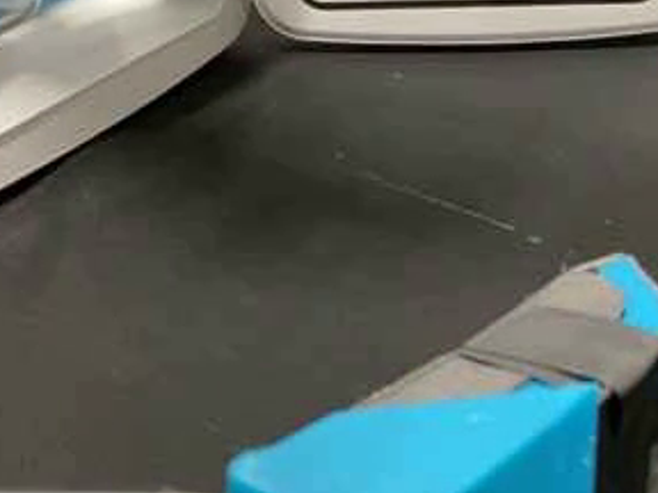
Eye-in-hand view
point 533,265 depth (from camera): 38.6 centimetres
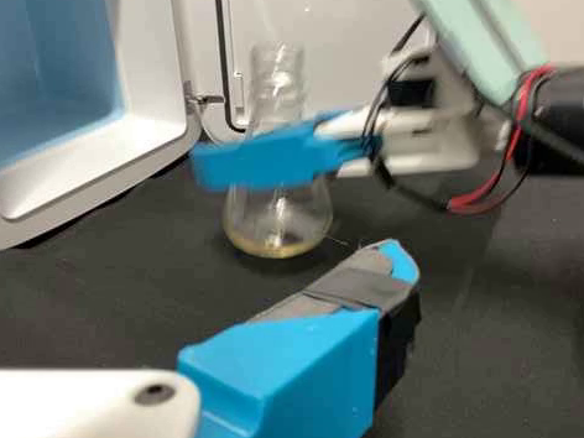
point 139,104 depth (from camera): 57.2 centimetres
